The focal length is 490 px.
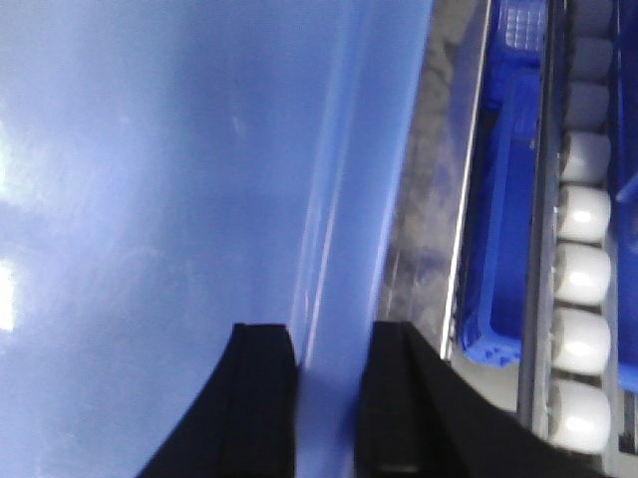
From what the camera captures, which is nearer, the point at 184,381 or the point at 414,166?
the point at 184,381

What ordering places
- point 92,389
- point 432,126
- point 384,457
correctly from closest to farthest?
point 384,457 → point 92,389 → point 432,126

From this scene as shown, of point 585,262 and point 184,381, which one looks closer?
point 184,381

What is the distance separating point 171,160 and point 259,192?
3.6 cm

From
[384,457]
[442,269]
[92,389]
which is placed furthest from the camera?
[442,269]

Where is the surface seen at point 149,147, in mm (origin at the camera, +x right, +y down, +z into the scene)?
(-65, -29, 191)

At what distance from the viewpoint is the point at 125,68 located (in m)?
0.196

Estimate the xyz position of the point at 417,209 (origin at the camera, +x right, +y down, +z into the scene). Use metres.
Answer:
(0.049, -0.007, 0.245)

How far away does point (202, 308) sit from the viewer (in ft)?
0.596

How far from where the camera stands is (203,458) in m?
0.069

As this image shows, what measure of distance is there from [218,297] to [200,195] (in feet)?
0.128

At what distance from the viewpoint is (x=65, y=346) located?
0.178 meters

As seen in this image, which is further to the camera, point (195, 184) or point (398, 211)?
point (398, 211)

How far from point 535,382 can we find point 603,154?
0.435 feet

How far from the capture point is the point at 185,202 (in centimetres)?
18.7

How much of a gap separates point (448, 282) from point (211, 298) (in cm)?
11.0

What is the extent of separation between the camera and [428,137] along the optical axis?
26.1cm

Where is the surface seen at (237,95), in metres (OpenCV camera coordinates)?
(-0.032, -0.051, 0.197)

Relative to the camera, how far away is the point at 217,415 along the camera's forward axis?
79 mm

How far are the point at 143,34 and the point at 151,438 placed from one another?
0.153 metres

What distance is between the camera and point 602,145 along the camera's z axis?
0.279 m

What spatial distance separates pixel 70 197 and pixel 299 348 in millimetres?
122

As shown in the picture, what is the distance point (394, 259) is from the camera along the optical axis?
0.763 ft
